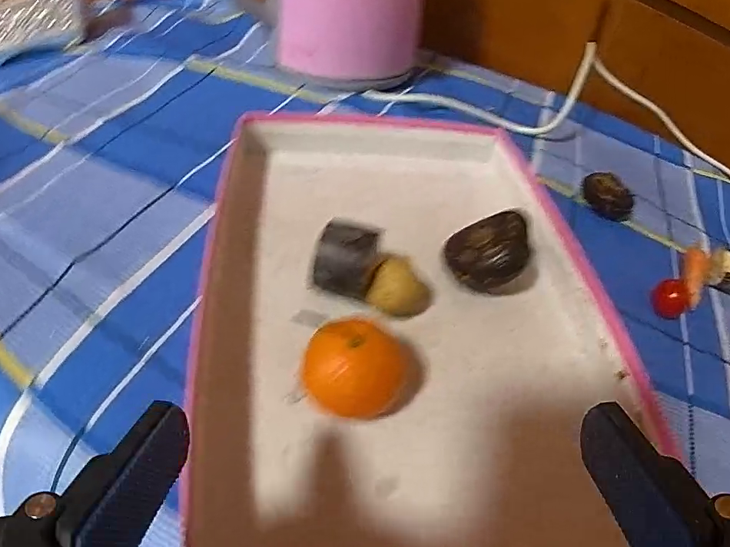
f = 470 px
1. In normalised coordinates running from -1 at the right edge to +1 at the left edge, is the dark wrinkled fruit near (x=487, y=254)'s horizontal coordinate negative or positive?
negative
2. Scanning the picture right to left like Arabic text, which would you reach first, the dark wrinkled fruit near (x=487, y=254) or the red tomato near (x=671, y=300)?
the red tomato
